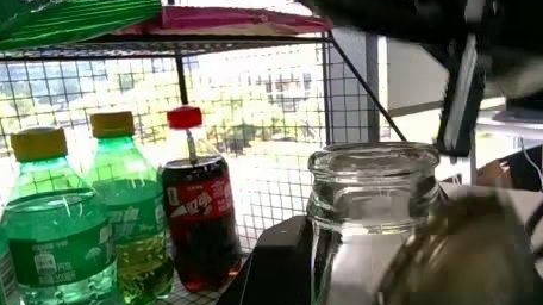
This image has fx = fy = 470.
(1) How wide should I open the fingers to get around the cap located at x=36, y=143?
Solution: 1.9 cm
